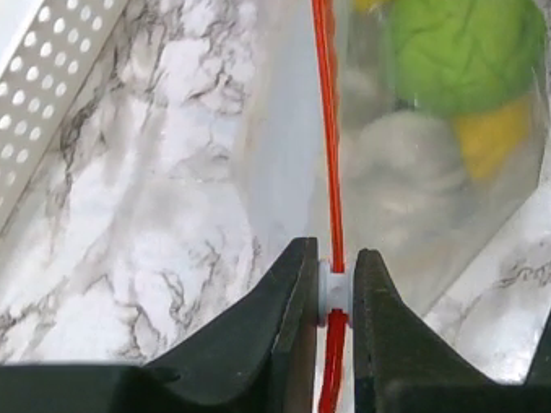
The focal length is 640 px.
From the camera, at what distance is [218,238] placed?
0.39m

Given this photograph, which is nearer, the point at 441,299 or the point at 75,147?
the point at 441,299

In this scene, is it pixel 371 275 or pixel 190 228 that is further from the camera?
pixel 190 228

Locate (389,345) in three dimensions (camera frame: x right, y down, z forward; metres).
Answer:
(0.016, 0.019, 0.086)

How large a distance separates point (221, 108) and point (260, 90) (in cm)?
2.7

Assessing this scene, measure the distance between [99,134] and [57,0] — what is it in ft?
0.29

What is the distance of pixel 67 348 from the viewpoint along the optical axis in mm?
396

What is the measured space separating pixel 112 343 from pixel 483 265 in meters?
0.22

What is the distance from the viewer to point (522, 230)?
0.35 m

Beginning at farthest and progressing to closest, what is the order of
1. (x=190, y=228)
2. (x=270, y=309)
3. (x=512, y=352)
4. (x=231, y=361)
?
(x=190, y=228), (x=512, y=352), (x=270, y=309), (x=231, y=361)

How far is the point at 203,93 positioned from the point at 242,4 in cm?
6.2

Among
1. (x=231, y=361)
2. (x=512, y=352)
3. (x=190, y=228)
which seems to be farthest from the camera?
(x=190, y=228)

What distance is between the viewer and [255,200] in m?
0.38

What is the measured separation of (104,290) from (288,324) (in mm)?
319

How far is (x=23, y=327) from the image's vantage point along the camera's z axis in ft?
1.32

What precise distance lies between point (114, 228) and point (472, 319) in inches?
8.61

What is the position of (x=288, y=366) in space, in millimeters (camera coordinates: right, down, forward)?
(2, 20, 83)

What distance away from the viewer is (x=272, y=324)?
0.10 m

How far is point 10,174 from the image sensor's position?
39.2 cm

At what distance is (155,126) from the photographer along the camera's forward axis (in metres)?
0.40

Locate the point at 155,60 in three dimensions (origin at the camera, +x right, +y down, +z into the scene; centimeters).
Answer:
(-7.4, -9.1, 40.7)

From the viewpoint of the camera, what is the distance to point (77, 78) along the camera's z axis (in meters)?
0.40

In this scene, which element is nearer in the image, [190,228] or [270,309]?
[270,309]
